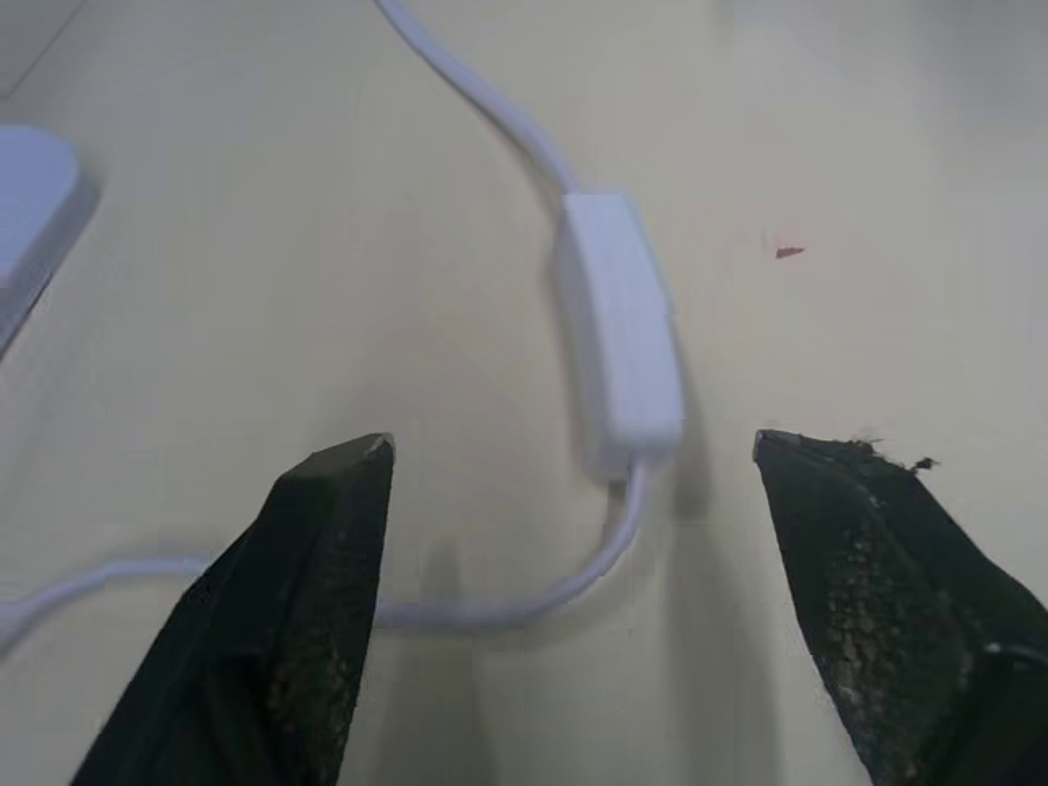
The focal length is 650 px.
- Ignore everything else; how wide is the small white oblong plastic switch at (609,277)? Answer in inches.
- 0.8 inches wide.
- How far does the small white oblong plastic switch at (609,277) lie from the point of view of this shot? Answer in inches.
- 5.1 inches or so.
